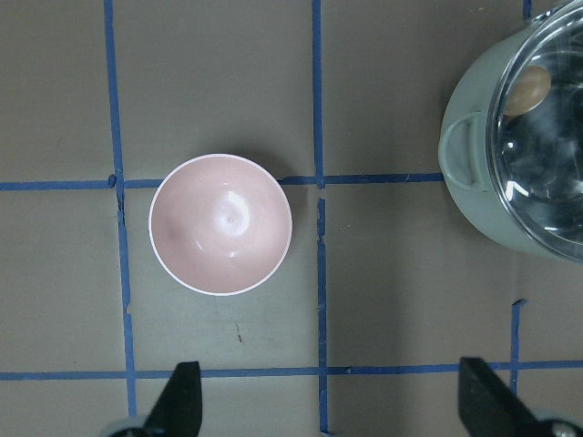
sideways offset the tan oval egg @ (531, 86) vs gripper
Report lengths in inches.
right 8.9 inches
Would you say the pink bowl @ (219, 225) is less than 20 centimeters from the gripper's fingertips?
no
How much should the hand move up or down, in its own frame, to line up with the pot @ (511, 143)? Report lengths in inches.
up 4.2 inches
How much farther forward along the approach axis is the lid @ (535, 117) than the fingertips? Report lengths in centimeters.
approx. 31.9 centimeters
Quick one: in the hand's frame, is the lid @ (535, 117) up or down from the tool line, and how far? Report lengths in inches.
up 5.3 inches
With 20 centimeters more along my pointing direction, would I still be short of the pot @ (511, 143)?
yes
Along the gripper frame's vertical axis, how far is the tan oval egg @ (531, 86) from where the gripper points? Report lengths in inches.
up 6.3 inches
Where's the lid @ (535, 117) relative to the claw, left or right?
right
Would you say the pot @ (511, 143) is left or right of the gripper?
right
